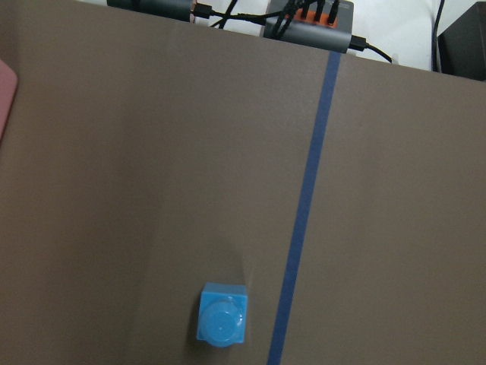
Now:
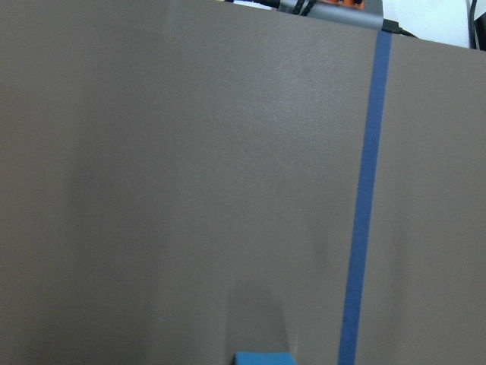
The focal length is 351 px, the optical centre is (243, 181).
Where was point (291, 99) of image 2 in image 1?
[259, 102]
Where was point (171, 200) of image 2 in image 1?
[167, 173]
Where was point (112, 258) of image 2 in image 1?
[124, 212]
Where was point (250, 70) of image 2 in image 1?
[229, 80]
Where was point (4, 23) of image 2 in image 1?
[54, 41]
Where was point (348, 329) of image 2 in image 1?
[290, 272]
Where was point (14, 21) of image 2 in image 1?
[61, 40]
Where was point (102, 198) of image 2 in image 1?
[118, 169]
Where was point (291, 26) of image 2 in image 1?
[262, 47]
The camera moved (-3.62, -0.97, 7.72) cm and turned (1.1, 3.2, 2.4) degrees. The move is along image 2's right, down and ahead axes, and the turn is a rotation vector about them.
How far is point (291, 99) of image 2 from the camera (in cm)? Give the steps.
In image 1: (259, 102)
Lens distortion: small
Without the rotation = (259, 102) rotated by (-1.1, -3.2, -2.4) degrees = (236, 109)
Disparity in x = 236 - 291 = -55 px
Pixels from centre = 236 - 243 = -7 px
Depth = (focal length * move right - pixels from centre * move ahead) / disparity = (351 * (-3.62) - (-7) * 7.72) / (-55) = (-1270.62 - (-54.04)) / (-55) = -1216.58 / (-55) = 22.1 cm
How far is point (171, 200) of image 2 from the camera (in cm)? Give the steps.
In image 1: (167, 173)
Lens distortion: small
Without the rotation = (167, 173) rotated by (-1.1, -3.2, -2.4) degrees = (146, 183)
Disparity in x = 146 - 171 = -25 px
Pixels from centre = 146 - 243 = -97 px
Depth = (focal length * move right - pixels from centre * move ahead) / disparity = (351 * (-3.62) - (-97) * 7.72) / (-25) = (-1270.62 - (-748.84)) / (-25) = -521.78 / (-25) = 20.9 cm
